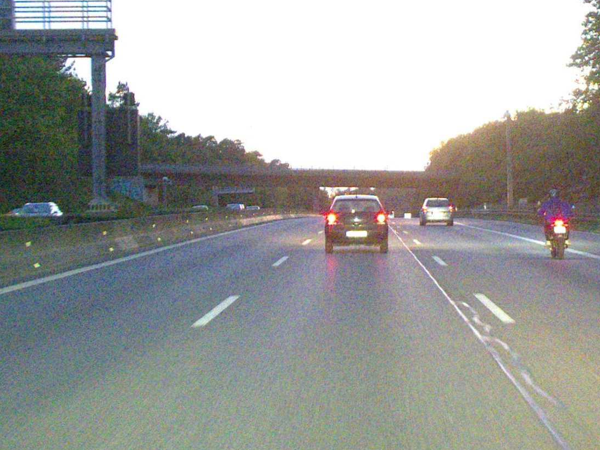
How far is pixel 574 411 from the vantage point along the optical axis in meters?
12.9

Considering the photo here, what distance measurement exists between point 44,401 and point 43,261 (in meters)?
21.5

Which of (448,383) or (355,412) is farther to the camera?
(448,383)

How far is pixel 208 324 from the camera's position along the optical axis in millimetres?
20970

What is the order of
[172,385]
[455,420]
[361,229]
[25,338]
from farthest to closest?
[361,229]
[25,338]
[172,385]
[455,420]

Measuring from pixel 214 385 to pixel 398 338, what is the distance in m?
4.84

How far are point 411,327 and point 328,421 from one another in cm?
789

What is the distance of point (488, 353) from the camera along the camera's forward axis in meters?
17.2

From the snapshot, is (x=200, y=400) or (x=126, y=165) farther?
(x=126, y=165)

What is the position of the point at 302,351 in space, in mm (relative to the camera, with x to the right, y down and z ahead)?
(21, 1162, 17376)

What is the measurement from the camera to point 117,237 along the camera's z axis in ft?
149

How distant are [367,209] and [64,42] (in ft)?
46.5

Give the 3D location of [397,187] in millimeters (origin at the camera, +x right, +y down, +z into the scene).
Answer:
(2373, -916, 45700)

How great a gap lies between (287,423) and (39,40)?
148ft

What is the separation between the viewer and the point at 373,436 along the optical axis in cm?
1140

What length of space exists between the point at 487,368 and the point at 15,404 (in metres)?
4.21

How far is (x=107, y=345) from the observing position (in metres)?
18.2

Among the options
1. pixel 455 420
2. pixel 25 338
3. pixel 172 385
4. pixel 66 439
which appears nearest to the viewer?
pixel 66 439

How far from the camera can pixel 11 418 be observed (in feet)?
40.6

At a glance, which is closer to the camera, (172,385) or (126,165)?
(172,385)

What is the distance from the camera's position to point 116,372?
1554 cm

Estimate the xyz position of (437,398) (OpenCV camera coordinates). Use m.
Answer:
(0.99, 1.23, 13.47)

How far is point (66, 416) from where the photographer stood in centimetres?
1252
